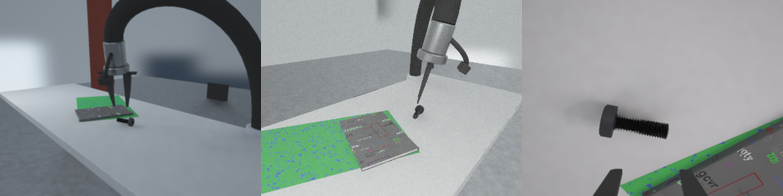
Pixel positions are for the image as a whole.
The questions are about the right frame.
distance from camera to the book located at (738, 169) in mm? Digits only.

219

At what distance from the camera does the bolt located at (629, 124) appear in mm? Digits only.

178

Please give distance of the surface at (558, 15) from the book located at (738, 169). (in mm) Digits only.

237

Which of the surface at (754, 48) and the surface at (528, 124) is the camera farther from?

surface at (528, 124)

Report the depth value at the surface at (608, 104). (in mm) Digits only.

190

